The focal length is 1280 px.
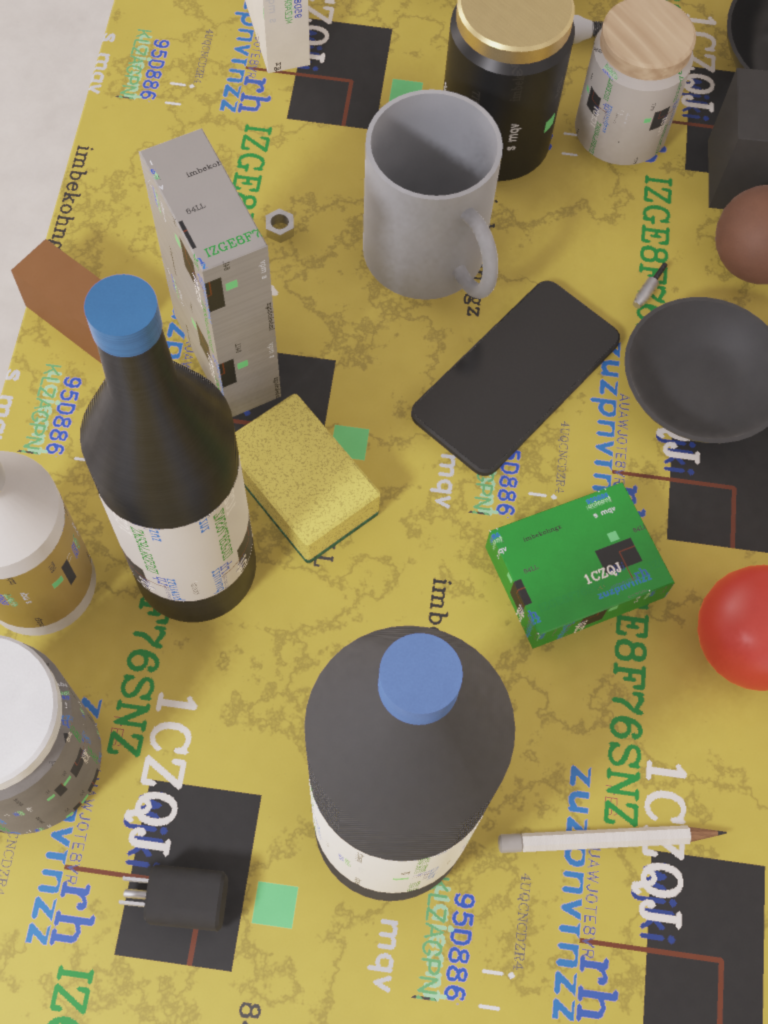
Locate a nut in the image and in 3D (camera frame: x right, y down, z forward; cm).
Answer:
(276, 219), at (-7.6, -20.7, 90.8)

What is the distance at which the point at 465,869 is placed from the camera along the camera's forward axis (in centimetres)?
73.9

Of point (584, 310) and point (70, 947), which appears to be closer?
point (70, 947)

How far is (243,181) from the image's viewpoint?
3.036ft

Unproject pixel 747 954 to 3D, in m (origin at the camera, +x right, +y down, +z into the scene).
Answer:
(0.205, 0.250, 0.725)

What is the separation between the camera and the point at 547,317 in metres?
0.88

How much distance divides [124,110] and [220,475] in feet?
1.42

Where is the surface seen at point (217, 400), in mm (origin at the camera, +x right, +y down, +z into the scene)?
(-82, -55, 630)

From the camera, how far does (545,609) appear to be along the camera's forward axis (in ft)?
2.54

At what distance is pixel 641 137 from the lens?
908 millimetres

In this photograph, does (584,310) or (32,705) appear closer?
(32,705)

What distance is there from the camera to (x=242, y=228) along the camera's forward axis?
70.2 centimetres

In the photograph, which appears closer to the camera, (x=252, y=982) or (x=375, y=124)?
(x=252, y=982)

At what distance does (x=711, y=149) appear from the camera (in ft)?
3.08

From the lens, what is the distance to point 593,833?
0.74m

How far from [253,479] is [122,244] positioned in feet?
0.73

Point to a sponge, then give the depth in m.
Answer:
(304, 479), 0.796 m

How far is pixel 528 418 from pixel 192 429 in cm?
30.5
